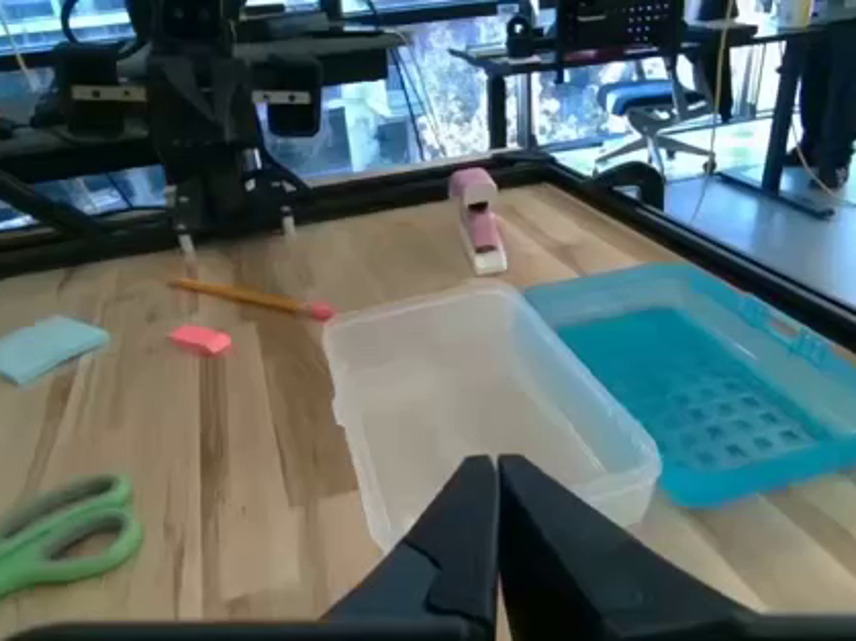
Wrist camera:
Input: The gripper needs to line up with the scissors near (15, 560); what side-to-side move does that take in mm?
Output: Relative to the jaws, the side-to-side position of the scissors near (15, 560) is 209 millimetres left.
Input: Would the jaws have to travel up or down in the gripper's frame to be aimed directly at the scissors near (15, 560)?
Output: For pointing at the scissors near (15, 560), the required vertical shift in the gripper frame is down.
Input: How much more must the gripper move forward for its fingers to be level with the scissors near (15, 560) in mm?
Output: In the pointing direction, the distance still to close between the jaws and the scissors near (15, 560) is 162 millimetres.
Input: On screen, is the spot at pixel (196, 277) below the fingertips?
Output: No.
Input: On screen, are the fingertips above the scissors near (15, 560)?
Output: Yes.
